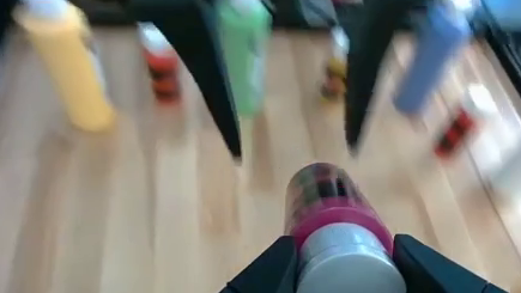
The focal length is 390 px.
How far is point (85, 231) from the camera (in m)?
0.384
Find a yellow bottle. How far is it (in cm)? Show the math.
Pixel: (53, 23)
Endpoints: (44, 62), (91, 36)
Span in the image = √((91 - 44)² + (62 - 36)²) = 54 px
True span ≈ 4.9 cm
Distance from the camera = focal length · true span / span in the image = 390 · 4.9 / 54 = 35.4 cm
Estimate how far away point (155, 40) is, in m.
0.408
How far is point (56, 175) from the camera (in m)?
0.410
